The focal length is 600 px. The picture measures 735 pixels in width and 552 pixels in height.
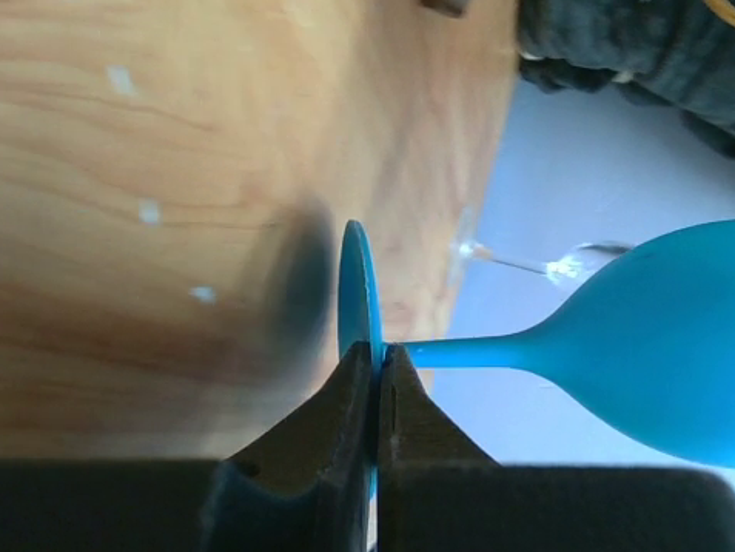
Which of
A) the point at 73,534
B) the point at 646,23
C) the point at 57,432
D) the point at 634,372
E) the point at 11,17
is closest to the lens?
the point at 73,534

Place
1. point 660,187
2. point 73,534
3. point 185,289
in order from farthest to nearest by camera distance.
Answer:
point 660,187 > point 185,289 > point 73,534

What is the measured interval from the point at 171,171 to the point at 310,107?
0.055 m

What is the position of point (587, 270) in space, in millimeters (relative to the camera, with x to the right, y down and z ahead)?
(173, -4, 461)

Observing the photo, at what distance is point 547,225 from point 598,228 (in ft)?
0.173

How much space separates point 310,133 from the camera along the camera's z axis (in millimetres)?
149

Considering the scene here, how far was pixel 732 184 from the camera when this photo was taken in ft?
1.956

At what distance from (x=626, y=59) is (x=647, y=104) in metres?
0.142

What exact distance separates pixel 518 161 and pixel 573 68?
0.127 m

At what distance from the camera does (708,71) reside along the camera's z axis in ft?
1.386

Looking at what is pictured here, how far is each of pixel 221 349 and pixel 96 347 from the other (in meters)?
0.042

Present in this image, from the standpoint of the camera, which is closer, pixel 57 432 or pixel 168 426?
pixel 57 432

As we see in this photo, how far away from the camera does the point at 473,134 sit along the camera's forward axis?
424mm

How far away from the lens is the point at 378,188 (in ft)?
0.726

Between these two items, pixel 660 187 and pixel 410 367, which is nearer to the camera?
pixel 410 367

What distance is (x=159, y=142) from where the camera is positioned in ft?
0.307

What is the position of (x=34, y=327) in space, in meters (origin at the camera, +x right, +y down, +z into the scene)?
(-0.043, 0.007, 0.079)

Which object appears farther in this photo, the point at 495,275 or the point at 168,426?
the point at 495,275

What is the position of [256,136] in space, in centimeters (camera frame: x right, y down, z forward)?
(-2.2, -2.8, 12.3)

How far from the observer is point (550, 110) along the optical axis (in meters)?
0.635

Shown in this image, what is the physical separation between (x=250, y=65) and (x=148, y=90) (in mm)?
30

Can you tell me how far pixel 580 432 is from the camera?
23.42 inches

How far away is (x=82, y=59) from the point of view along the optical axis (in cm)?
7.5
